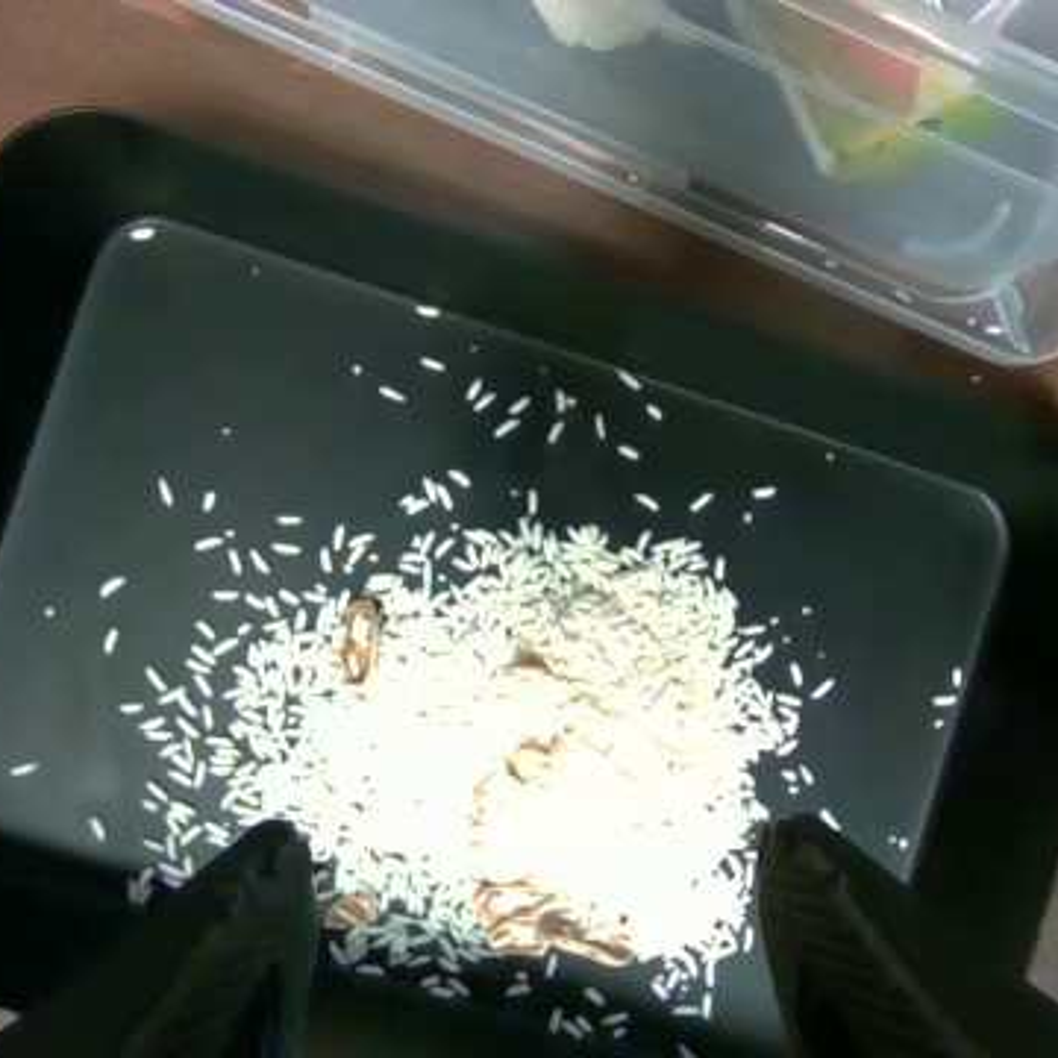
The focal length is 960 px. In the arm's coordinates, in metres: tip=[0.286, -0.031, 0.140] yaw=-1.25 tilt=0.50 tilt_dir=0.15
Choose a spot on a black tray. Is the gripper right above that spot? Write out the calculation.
Black tray: pixel (953, 542)
Spot straight below the gripper: (468, 687)
Gap right in the image ≈ 0.128 m
Gap up in the image ≈ 0.037 m
Image right, in the arm's axes = (cos(yaw), sin(yaw)) = (cos(-1.25), sin(-1.25)) = (0.315, -0.949)
Image up, in the arm's axes = (-sin(yaw), cos(yaw)) = (0.949, 0.315)
Move = gap right × image right + gap up × image up = 0.128 × (0.315, -0.949) + 0.037 × (0.949, 0.315) = (0.075, -0.110) m
Target = tip + move = (0.286, -0.031) + (0.075, -0.110) = (0.361, -0.141) m
Length of the move = √(0.075² + (-0.110)²) = 0.133 m
Lined up (within 0.02 m)? 0.133 ≥ 0.02, so no
